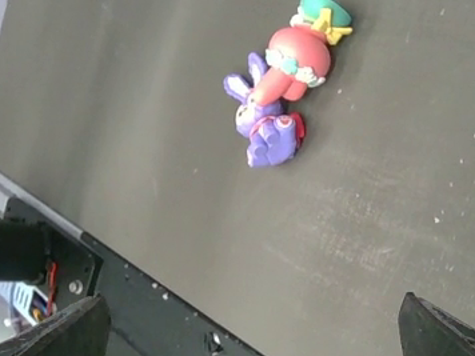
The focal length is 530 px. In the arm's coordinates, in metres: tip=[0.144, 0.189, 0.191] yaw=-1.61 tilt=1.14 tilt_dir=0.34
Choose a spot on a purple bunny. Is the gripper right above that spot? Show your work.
Purple bunny: at (274, 132)
Where the gripper would land: (461, 306)
Error right in the image ≈ -0.105 m
Error up in the image ≈ 0.112 m
Image right, in the arm's axes = (cos(yaw), sin(yaw)) = (cos(-1.61), sin(-1.61)) = (-0.039, -0.999)
Image up, in the arm's axes = (-sin(yaw), cos(yaw)) = (0.999, -0.039)
Move = error right · image right + error up · image up = -0.105 · (-0.039, -0.999) + 0.112 · (0.999, -0.039) = (0.116, 0.101) m
New position = tip + move = (0.144, 0.189) + (0.116, 0.101) = (0.260, 0.290) m
Distance to move = √(0.116² + 0.101²) = 0.154 m
Lined up (within 0.02 m)? 0.154 ≥ 0.02, so no
